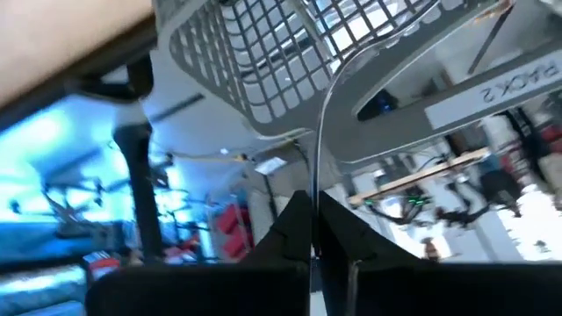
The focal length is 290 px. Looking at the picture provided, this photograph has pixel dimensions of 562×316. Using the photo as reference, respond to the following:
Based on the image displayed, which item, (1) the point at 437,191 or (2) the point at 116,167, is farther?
(1) the point at 437,191

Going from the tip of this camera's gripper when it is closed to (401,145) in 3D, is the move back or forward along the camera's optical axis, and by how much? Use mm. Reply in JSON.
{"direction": "forward", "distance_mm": 43}

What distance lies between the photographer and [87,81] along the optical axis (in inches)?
11.45

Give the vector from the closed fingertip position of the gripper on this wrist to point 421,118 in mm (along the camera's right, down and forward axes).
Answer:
(63, -39, 40)

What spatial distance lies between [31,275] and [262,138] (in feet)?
8.389

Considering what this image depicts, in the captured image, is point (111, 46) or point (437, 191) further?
point (437, 191)

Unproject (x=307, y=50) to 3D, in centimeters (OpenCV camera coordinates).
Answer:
(1.7, -7.0, 18.7)

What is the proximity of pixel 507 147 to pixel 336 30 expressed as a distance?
4.407 m

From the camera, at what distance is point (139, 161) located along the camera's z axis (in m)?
1.936

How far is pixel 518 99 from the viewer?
0.425 ft

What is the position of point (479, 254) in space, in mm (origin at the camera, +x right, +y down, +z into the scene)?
(2161, 1059, 3064)

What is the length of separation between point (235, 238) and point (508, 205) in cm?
337.0

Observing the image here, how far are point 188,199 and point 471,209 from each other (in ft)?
11.040

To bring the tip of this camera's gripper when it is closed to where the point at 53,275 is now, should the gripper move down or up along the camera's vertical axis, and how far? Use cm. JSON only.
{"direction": "down", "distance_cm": 79.9}

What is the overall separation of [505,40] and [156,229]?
120.67 inches

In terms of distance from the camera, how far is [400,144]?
153mm

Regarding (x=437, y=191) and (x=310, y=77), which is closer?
(x=310, y=77)

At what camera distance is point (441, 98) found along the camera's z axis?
14.5 centimetres

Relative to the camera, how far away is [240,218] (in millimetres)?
3913

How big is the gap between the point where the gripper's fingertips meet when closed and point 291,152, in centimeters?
305.1

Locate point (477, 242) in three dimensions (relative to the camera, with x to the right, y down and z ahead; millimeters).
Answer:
(2152, 943, 3093)

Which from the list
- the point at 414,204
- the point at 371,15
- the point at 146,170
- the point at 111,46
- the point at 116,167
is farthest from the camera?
the point at 414,204

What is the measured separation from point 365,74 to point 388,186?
8.802ft

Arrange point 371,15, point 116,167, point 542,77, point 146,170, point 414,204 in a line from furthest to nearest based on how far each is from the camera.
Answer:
point 414,204
point 116,167
point 146,170
point 371,15
point 542,77

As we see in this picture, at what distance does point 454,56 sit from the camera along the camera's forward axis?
92.30 inches

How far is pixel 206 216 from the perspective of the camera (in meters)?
4.043

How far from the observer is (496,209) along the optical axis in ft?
10.743
